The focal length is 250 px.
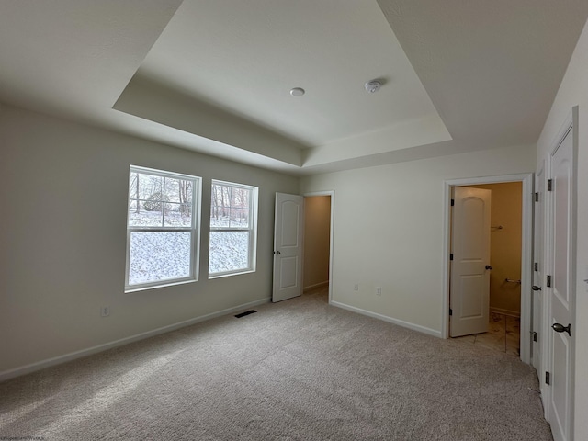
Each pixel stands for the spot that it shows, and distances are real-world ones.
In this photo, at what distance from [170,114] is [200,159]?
1.02 metres

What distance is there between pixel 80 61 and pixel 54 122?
1287 millimetres

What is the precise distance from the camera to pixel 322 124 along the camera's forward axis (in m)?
3.16

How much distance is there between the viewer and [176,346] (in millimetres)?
2812

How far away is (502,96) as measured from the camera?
1.83m

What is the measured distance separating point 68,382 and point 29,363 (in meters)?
0.53

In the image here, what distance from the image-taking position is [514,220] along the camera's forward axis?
414cm

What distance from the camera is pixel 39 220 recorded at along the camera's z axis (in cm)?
232

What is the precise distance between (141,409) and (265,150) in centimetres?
305

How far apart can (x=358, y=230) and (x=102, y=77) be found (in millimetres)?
3621

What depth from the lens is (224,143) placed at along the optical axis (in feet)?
10.0

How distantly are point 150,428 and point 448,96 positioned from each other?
322cm

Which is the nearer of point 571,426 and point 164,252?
point 571,426

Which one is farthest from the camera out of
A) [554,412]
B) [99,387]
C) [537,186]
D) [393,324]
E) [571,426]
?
[393,324]

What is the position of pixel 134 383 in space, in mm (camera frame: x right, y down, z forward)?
(-1389, 1421, 2141)

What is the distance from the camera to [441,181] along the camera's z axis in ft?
11.0

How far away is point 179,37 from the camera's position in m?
1.71

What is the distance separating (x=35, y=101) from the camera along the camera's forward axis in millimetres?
2102

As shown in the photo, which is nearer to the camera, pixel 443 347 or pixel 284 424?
pixel 284 424

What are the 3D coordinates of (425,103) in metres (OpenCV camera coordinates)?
(1.35, -1.20, 2.52)

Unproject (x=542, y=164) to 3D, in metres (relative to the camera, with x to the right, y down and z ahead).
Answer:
(2.32, -0.52, 2.29)

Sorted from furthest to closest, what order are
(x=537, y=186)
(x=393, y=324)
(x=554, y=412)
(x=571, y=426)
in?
(x=393, y=324) → (x=537, y=186) → (x=554, y=412) → (x=571, y=426)

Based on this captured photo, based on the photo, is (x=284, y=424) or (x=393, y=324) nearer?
(x=284, y=424)
